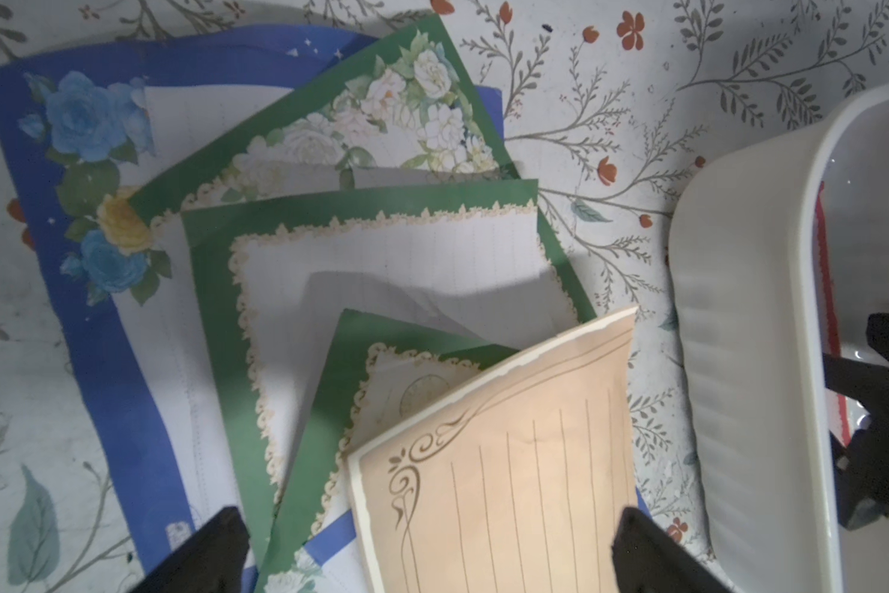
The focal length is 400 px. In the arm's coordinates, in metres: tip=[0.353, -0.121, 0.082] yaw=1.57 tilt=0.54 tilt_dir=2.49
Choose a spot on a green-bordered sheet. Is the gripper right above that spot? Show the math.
Green-bordered sheet: pixel (394, 364)
Spot straight below the gripper: (390, 460)
Error right in the image ≈ 0.003 m
Error up in the image ≈ 0.027 m
Image right, in the arm's axes = (cos(yaw), sin(yaw)) = (cos(1.57), sin(1.57)) = (0.001, 1.000)
Image up, in the arm's axes = (-sin(yaw), cos(yaw)) = (-1.000, 0.001)
Move = error right · image right + error up · image up = 0.003 · (0.001, 1.000) + 0.027 · (-1.000, 0.001) = (-0.027, 0.003) m
New position = tip + move = (0.353, -0.121) + (-0.027, 0.003) = (0.326, -0.118) m
Length of the move = √((-0.027)² + 0.003²) = 0.027 m
Lined up (within 0.02 m)? 0.027 ≥ 0.02, so no
